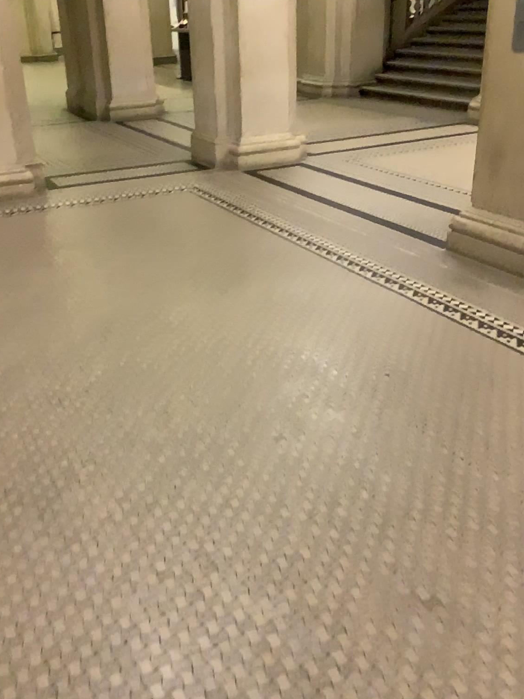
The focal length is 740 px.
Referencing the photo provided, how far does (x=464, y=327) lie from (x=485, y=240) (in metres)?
1.02

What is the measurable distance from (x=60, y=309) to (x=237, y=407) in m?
1.48

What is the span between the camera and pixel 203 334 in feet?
11.9

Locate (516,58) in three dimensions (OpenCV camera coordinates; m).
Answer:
(1.34, -1.53, 3.94)

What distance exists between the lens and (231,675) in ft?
5.84

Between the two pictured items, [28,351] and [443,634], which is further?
[28,351]

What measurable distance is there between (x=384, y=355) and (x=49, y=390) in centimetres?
149

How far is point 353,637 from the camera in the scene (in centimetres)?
189

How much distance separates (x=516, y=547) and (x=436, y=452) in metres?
0.53

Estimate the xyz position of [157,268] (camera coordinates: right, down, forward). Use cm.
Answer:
(-64, -50, 457)

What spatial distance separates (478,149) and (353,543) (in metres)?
2.90

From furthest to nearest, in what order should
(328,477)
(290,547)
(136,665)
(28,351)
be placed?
(28,351), (328,477), (290,547), (136,665)

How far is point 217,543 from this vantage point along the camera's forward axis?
87.3 inches

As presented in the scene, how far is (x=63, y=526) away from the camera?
7.57 ft

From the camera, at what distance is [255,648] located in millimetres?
1856

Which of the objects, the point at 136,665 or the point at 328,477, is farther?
the point at 328,477

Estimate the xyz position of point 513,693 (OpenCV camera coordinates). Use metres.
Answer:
(0.58, 0.80, 1.74)

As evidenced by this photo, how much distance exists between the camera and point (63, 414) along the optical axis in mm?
2939

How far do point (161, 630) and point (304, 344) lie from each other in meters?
1.82

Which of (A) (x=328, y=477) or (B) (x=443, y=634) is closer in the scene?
(B) (x=443, y=634)

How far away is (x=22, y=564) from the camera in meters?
2.15

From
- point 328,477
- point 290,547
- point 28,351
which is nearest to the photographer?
point 290,547

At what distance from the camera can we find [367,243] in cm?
489
